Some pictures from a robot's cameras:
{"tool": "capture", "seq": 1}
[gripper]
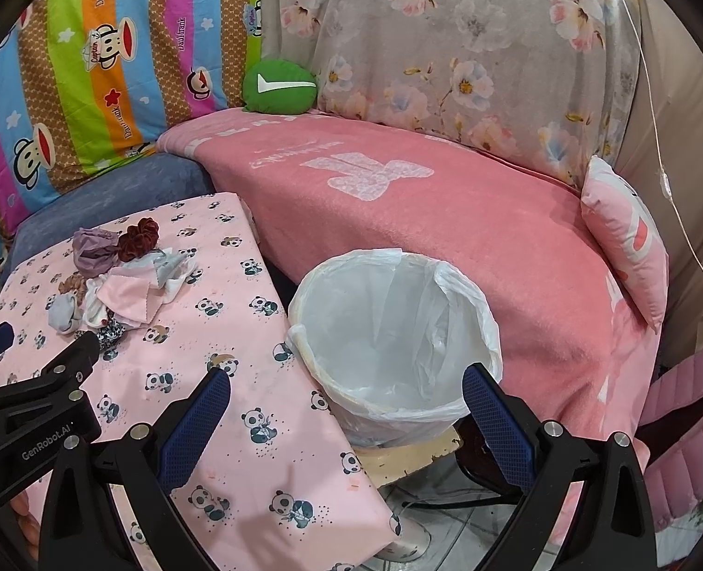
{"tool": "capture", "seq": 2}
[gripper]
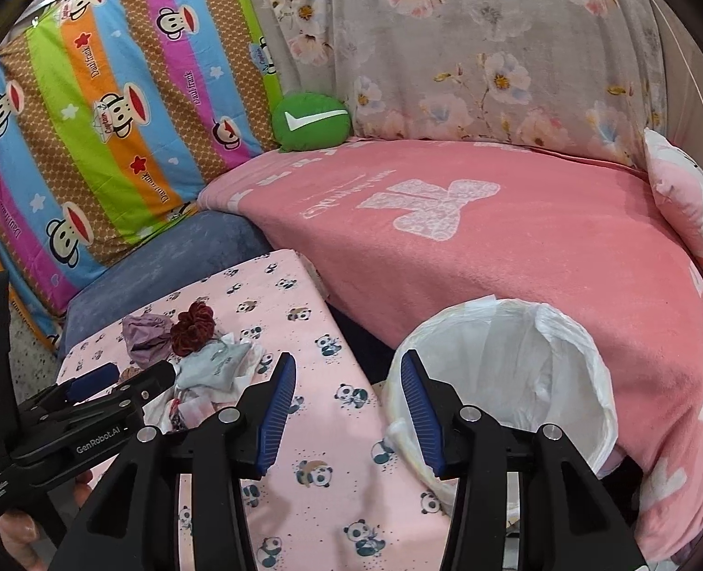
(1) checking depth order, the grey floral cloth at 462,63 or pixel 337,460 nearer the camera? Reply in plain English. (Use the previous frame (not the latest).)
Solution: Pixel 337,460, it seems.
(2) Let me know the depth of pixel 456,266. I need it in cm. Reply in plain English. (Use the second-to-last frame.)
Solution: About 37.7 centimetres from the camera.
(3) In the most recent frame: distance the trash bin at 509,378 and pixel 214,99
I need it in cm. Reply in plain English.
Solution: I get 125.8 centimetres.
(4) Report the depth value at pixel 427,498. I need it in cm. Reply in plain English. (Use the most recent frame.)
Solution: Maybe 18.5 centimetres.
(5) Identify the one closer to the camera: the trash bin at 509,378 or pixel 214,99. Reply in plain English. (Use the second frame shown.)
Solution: Should be the trash bin at 509,378.
